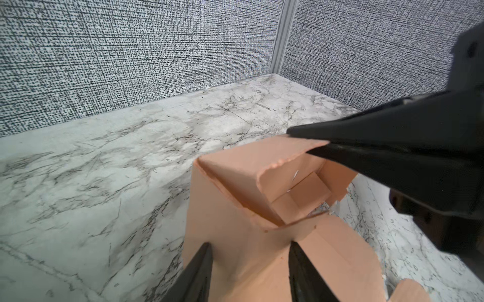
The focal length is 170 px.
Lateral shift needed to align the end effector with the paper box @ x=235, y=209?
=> Left: 0.5 cm.
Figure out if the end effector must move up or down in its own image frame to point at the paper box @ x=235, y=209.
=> Up.
